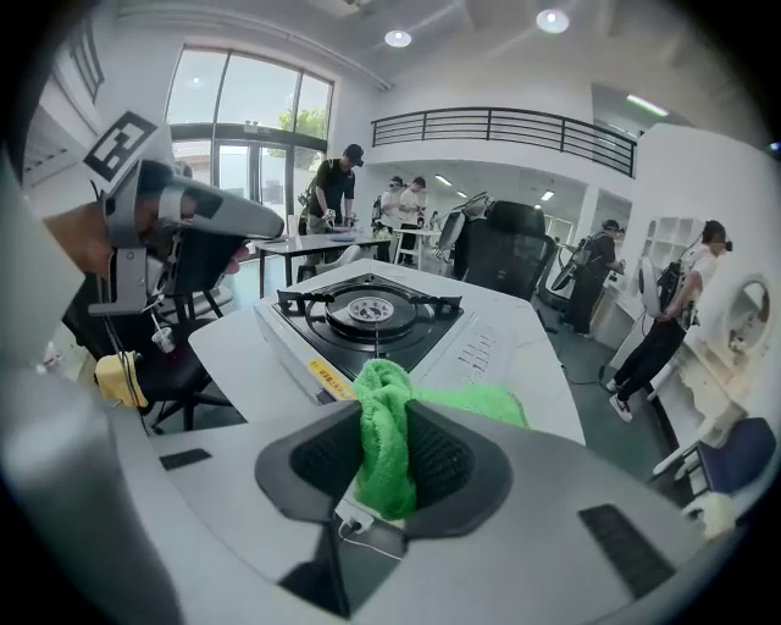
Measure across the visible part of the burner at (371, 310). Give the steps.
Physical size ≈ 6.3 cm
Edge pixels: (348, 308), (392, 312)
Apparent size = √((392 − 348)² + (312 − 308)²) = 44 px
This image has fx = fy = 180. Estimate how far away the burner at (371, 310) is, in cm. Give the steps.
Distance from the camera = focal length × physical size / apparent size = 180 × 6.3 / 44 = 25.8 cm
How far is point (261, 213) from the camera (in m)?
0.13
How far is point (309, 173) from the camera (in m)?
3.64
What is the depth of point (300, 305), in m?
0.25
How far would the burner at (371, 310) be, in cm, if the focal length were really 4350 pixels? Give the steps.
Distance from the camera = focal length × physical size / apparent size = 4350 × 6.3 / 44 = 622.8 cm
